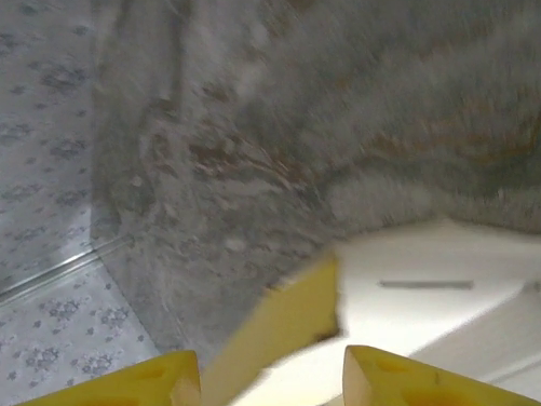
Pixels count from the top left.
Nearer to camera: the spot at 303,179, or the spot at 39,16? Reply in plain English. It's the spot at 303,179.
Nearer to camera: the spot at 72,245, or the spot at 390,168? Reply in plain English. It's the spot at 390,168.
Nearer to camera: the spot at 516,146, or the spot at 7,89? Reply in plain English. It's the spot at 516,146.
